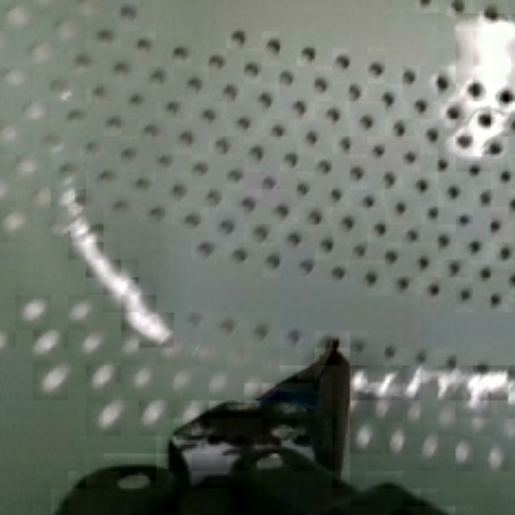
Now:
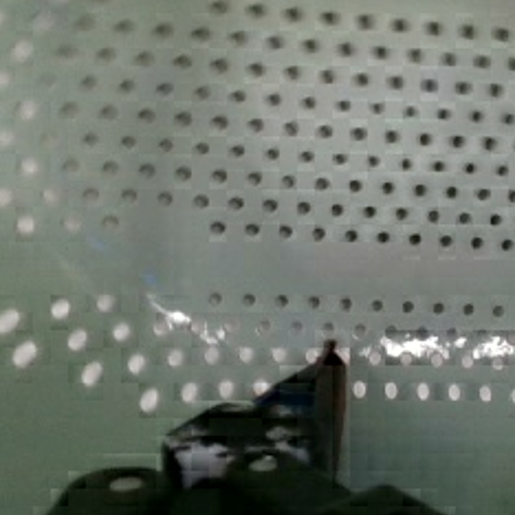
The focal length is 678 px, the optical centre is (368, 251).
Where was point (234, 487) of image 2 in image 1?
on the gripper
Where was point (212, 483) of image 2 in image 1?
on the gripper
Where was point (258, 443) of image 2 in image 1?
on the gripper
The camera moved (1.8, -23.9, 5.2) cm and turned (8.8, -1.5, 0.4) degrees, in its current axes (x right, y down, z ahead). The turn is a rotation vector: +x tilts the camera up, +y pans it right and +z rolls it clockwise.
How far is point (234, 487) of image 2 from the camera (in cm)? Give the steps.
Same point in image 1: it moves with the camera, so can't triangulate
Estimated depth ≈ 10.1 cm
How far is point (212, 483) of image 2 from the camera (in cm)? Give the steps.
Same point in image 1: it moves with the camera, so can't triangulate
Estimated depth ≈ 10.5 cm
